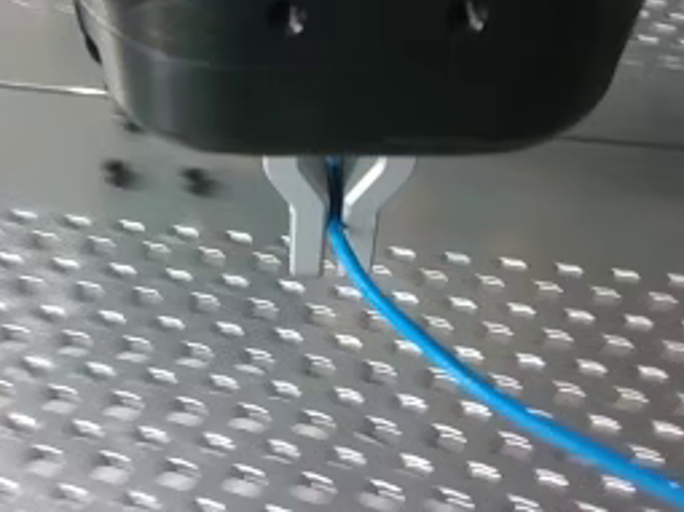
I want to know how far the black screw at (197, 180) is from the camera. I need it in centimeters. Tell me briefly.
That's 31.5 cm.
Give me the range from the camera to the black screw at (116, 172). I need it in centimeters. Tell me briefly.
It's about 31.6 cm away.
